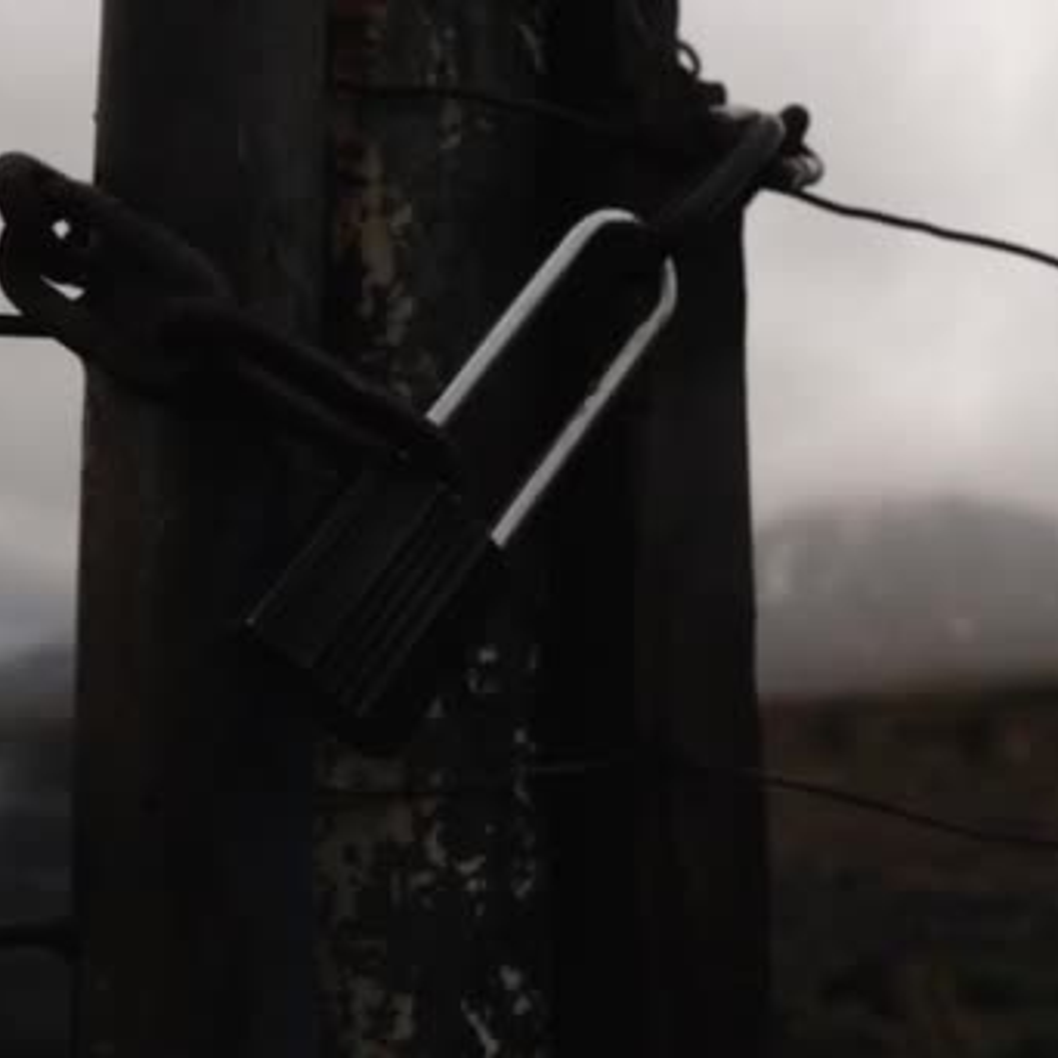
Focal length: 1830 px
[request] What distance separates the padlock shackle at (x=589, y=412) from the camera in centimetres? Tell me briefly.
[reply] The depth of the padlock shackle at (x=589, y=412) is 33 cm.
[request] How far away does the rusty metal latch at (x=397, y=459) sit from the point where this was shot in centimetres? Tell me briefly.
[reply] The rusty metal latch at (x=397, y=459) has a depth from the camera of 29 cm.
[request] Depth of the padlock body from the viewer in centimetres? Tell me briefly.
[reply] The distance from the camera to the padlock body is 28 cm.
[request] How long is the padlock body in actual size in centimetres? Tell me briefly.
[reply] A ruler laid along the padlock body would read about 4 cm.
